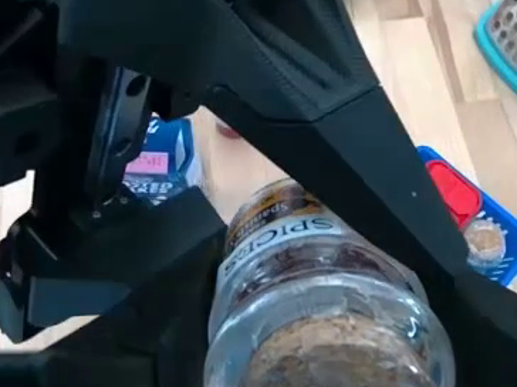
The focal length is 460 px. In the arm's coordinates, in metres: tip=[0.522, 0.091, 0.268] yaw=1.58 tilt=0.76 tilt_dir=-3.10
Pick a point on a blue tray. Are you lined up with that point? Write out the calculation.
Blue tray: pixel (487, 223)
Where the gripper would land if it went straight down: (314, 262)
Offset right in the image ≈ 0.142 m
Offset up in the image ≈ 0.080 m
Image right, in the arm's axes = (cos(yaw), sin(yaw)) = (cos(1.58), sin(1.58)) = (-0.009, 1.000)
Image up, in the arm's axes = (-sin(yaw), cos(yaw)) = (-1.000, -0.009)
Move = offset right × image right + offset up × image up = 0.142 × (-0.009, 1.000) + 0.080 × (-1.000, -0.009) = (-0.081, 0.141) m
Target = tip + move = (0.522, 0.091) + (-0.081, 0.141) = (0.441, 0.232) m
Distance to move = √((-0.081)² + 0.141²) = 0.163 m
Lined up (within 0.02 m)? 0.163 ≥ 0.02, so no
